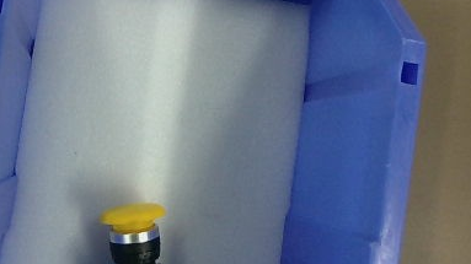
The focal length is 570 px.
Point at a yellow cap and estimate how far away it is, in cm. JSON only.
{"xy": [128, 219], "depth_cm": 32.2}
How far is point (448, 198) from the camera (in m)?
0.42
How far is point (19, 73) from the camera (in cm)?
30.5
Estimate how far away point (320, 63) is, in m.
0.35
